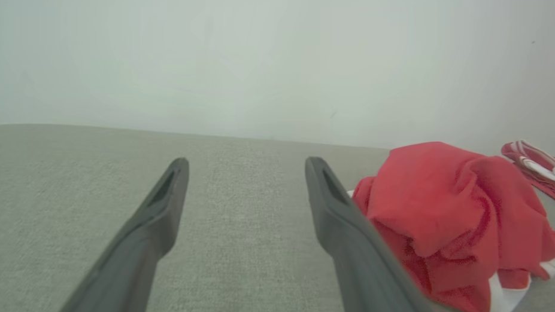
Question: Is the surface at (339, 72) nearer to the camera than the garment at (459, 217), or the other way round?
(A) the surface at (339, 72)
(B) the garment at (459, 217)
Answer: (B)

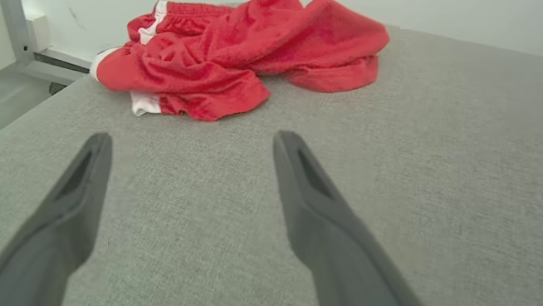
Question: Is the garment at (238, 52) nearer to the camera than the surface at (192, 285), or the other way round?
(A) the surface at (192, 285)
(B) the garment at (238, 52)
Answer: (A)

